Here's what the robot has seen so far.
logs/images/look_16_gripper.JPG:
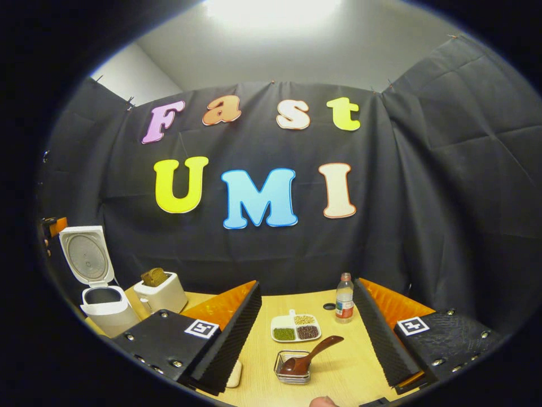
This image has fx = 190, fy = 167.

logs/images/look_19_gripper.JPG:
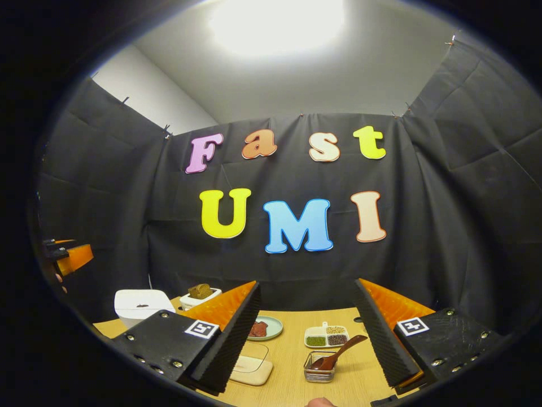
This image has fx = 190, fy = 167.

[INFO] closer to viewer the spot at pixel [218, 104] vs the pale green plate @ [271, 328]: The pale green plate @ [271, 328].
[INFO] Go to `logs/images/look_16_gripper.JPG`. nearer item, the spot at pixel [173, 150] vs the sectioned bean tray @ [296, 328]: The sectioned bean tray @ [296, 328].
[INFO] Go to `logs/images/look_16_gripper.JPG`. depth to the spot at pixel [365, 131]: 86 centimeters.
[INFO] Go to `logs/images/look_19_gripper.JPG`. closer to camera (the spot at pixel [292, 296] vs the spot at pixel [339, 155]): The spot at pixel [292, 296].
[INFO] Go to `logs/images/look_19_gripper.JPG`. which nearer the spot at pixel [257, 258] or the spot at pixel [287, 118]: The spot at pixel [257, 258].
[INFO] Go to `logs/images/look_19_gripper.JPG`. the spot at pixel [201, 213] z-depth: 103 centimeters.
